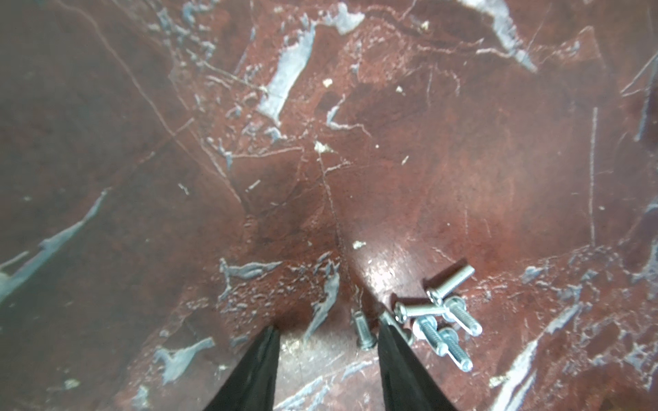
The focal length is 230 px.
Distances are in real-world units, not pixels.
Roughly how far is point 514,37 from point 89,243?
179mm

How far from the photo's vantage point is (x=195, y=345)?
0.308ft

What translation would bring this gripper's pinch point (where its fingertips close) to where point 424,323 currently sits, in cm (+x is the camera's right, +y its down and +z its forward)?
(4.3, -0.1, 0.8)

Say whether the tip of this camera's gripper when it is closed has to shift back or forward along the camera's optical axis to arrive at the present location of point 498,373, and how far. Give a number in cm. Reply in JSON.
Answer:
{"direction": "forward", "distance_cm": 2.0}

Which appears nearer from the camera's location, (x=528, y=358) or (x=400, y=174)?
(x=400, y=174)

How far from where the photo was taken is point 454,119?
0.094 metres

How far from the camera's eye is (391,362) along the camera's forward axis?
0.257 feet

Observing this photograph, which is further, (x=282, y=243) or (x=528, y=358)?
(x=528, y=358)

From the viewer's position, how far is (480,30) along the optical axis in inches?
3.55

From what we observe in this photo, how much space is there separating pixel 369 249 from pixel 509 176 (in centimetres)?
6.9

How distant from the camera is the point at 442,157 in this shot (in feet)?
0.314

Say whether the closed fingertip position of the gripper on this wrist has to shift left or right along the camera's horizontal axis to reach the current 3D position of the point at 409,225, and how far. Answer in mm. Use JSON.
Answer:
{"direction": "right", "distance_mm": 34}

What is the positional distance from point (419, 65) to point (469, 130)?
0.032 meters

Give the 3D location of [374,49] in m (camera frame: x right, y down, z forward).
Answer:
(0.018, -0.055, 0.086)

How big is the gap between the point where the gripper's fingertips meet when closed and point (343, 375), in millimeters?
25

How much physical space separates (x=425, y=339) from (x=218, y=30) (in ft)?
0.473

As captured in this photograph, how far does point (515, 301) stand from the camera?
0.111m

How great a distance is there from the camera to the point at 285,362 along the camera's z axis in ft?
0.328

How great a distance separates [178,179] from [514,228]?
0.143m

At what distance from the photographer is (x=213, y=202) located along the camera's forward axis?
0.285ft

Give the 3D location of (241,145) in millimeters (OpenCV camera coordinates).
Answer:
(-32, -21, 85)

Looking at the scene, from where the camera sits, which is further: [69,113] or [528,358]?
[528,358]

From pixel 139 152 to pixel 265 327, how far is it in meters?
0.079

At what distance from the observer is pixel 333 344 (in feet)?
0.333

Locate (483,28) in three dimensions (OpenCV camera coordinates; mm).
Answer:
(61, -65, 90)
